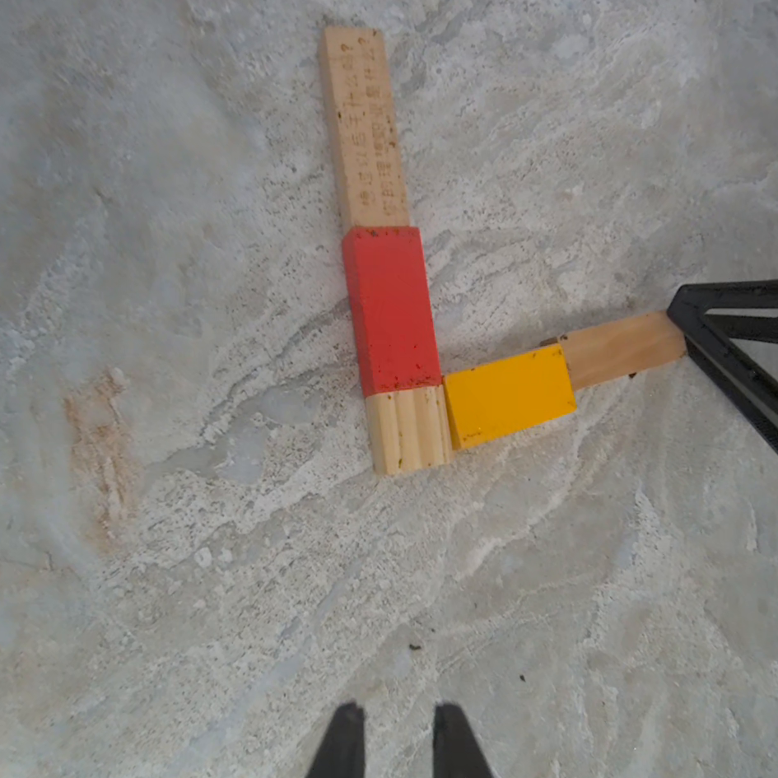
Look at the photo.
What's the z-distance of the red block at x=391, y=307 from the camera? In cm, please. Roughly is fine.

21 cm

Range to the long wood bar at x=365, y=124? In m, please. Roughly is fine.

0.21 m

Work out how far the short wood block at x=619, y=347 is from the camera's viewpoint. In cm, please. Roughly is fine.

26 cm

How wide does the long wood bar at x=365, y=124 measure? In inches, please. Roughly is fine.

1 in

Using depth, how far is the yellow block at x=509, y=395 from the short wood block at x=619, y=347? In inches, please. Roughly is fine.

3 in

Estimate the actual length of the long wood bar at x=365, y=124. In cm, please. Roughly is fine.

8 cm

